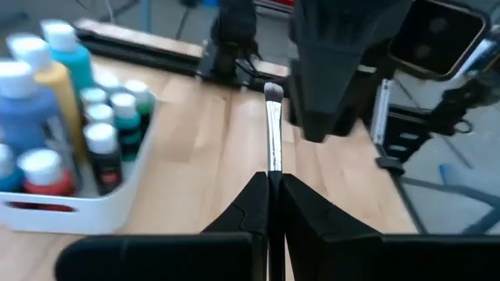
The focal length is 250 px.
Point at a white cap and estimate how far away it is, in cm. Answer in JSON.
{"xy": [41, 162], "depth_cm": 22.6}
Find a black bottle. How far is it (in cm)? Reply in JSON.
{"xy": [99, 132], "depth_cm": 26.7}
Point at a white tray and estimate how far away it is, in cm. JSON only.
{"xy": [99, 215], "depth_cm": 25.7}
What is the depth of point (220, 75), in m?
0.588
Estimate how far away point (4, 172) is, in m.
0.226
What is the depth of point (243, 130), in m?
0.494
